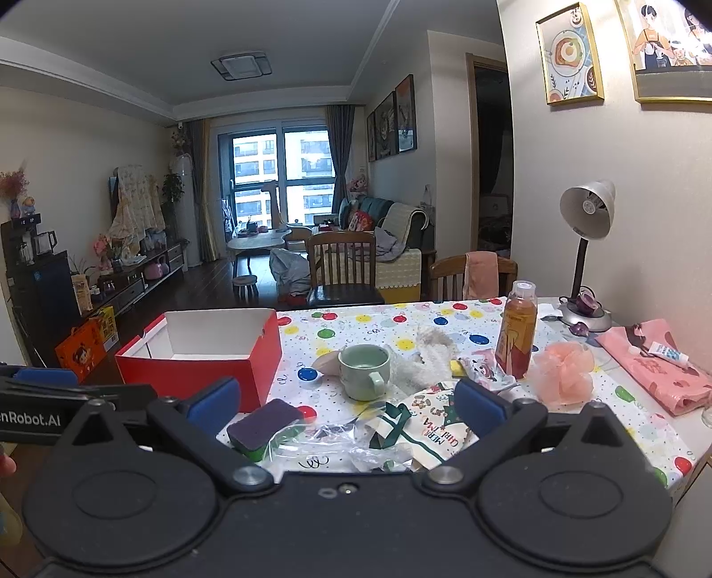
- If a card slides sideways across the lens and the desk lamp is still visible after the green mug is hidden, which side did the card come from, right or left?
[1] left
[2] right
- 1
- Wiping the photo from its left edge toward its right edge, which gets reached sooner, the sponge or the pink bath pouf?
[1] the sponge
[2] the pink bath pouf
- 1
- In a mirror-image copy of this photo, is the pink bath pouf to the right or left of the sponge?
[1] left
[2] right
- 1
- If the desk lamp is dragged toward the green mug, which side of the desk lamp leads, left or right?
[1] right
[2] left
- 2
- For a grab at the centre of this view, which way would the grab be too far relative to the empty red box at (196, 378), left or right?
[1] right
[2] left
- 1
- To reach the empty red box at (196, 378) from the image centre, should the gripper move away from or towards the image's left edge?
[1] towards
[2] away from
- 1
